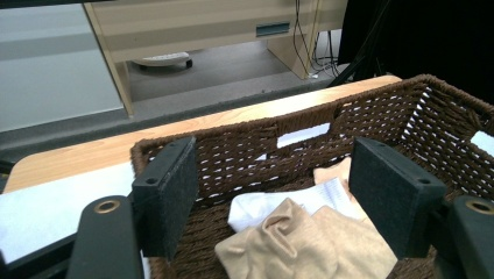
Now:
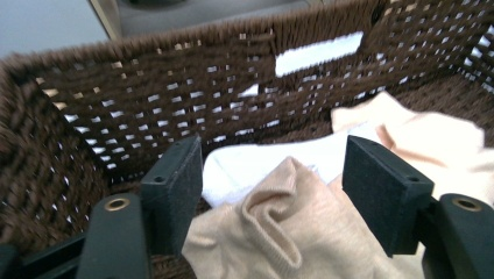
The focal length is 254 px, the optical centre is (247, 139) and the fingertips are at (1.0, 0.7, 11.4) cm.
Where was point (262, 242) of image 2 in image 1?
[274, 245]
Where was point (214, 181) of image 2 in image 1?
[238, 216]
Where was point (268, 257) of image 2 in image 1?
[278, 254]
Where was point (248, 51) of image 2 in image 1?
[262, 135]
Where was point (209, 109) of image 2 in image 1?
[235, 169]
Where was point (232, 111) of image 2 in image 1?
[249, 169]
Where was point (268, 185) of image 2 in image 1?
[276, 213]
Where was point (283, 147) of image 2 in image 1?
[282, 193]
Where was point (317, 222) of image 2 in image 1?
[305, 235]
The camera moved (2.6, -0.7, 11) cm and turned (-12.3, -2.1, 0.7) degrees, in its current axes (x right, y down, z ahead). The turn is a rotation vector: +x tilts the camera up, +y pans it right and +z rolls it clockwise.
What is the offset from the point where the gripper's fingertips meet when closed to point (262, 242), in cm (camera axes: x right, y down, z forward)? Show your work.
Same point in image 1: (274, 245)
Lens distortion: small
Corrected for the turn = (274, 245) rotated by (12.3, 2.1, -0.7) degrees = (282, 185)
Disparity in y = 185 − 242 = -57 px
Pixels from centre = 185 − 139 = 46 px
Depth = (focal length × move down − pixels from centre × move ahead) ÷ disparity = (254 × (-0.7) − 46 × 11) ÷ (-57) = (-177.8 − 506) ÷ (-57) = -683.8 ÷ (-57) = 12.0 cm
Right of the camera = (x − centre x) × depth ÷ focal length = (262 − 247) × 12.0 ÷ 254 = 0.7 cm
Down from the camera = (y − centre y) × depth ÷ focal length = (242 − 139) × 12.0 ÷ 254 = 4.9 cm
From the fingertips = (right, down, depth) − fingertips = (0.7, 4.9, 12.0) − (1.0, 0.7, 11.4) = (-0.3, 4.2, 0.6) cm
Between the fingers? no
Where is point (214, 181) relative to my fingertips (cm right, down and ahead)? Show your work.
Same point in image 1: (238, 216)
Lens distortion: small
Corrected for the turn = (238, 216) rotated by (12.3, 2.1, -0.7) degrees = (248, 159)
Disparity in x = 248 − 214 = 34 px
Pixels from centre = 248 − 247 = 1 px
Depth = (focal length × move right − pixels from centre × move ahead) ÷ disparity = (254 × 2.6 − 1 × 11) ÷ 34 = (660.4 − 11) ÷ 34 = 649.4 ÷ 34 = 19.1 cm
Right of the camera = (x − centre x) × depth ÷ focal length = (214 − 247) × 19.1 ÷ 254 = -2.5 cm
Down from the camera = (y − centre y) × depth ÷ focal length = (181 − 139) × 19.1 ÷ 254 = 3.2 cm
From the fingertips = (right, down, depth) − fingertips = (-2.5, 3.2, 19.1) − (1.0, 0.7, 11.4) = (-3.5, 2.5, 7.7) cm
Between the fingers? no
